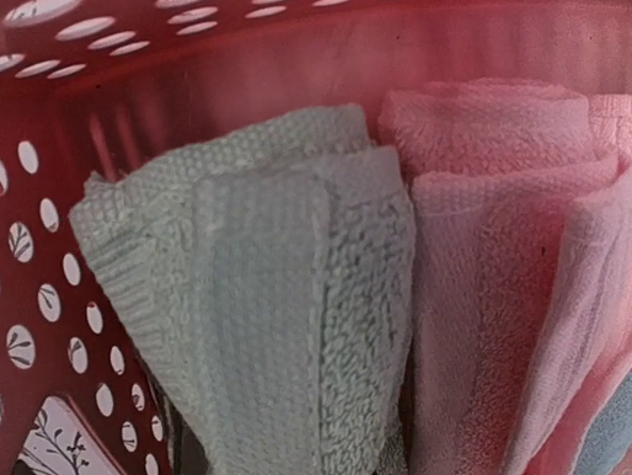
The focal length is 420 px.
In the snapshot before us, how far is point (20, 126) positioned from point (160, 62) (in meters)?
0.039

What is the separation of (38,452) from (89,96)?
153mm

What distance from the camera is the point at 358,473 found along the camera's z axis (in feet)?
0.203

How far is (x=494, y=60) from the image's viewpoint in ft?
0.381

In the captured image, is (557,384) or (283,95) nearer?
(557,384)

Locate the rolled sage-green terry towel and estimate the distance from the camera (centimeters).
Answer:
(267, 313), 5.8 centimeters

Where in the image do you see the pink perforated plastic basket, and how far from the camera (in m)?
(9, 251), 0.063 m

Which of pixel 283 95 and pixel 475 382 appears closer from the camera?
pixel 475 382

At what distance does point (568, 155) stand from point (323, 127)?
0.051 meters

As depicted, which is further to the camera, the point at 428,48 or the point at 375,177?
the point at 428,48

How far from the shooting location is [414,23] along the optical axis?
0.106 meters

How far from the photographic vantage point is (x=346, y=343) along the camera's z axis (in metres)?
0.063

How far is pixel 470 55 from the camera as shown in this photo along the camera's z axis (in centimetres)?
11.4

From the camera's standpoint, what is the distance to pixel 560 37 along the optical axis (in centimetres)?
11.8

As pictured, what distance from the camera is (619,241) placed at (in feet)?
0.229

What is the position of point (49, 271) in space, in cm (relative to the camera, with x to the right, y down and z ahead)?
(-5.6, 0.7, 7.6)

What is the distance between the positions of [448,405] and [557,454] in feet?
0.180

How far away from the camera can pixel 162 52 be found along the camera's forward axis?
89 millimetres

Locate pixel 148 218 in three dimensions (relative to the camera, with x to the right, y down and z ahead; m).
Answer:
(-0.028, -0.003, 0.066)
